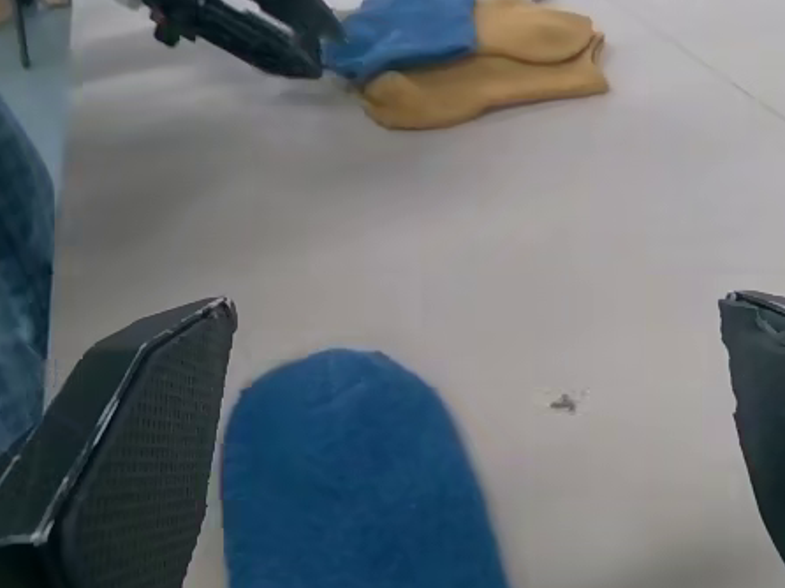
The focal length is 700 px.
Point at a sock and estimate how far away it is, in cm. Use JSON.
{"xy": [539, 53], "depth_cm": 42.9}
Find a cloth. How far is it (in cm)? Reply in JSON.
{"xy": [363, 562], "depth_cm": 20.2}
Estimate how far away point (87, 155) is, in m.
0.39
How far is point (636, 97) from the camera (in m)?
0.41
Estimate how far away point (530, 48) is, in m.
0.43
